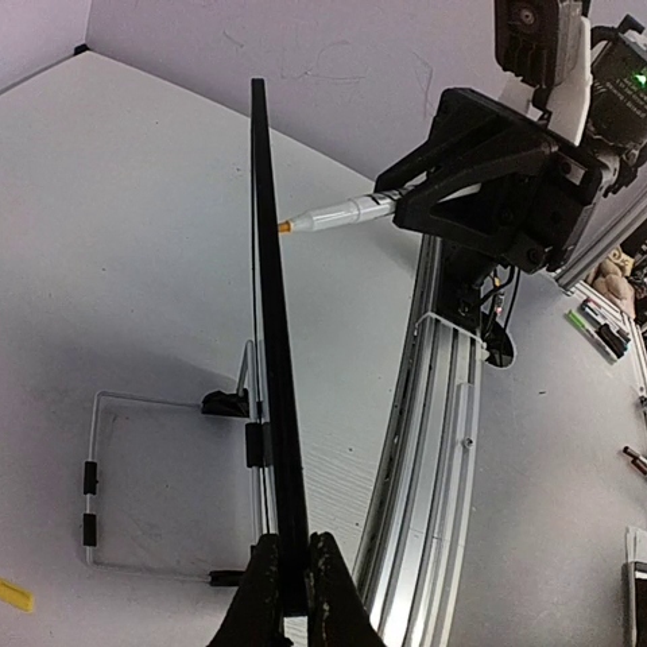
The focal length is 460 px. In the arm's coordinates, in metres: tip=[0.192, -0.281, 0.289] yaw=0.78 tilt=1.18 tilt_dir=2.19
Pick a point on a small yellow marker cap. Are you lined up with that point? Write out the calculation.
Small yellow marker cap: pixel (11, 593)
Spot straight below the gripper: (170, 606)
Error right in the picture ≈ -0.124 m
Error up in the picture ≈ -0.017 m (measured parallel to the ground, though from here the point appears above the landing spot)
Picture right, in the arm's axes = (cos(yaw), sin(yaw)) = (cos(0.78), sin(0.78)) = (0.711, 0.703)
Picture up, in the arm's axes = (-sin(yaw), cos(yaw)) = (-0.703, 0.711)
Move = error right × picture right + error up × picture up = -0.124 × (0.711, 0.703) + (-0.017) × (-0.703, 0.711) = (-0.076, -0.099) m
Goal = tip + move = (0.192, -0.281) + (-0.076, -0.099) = (0.116, -0.380) m
Length of the move = √((-0.076)² + (-0.099)²) = 0.125 m
Lined up (within 0.02 m)? 0.125 ≥ 0.02, so no
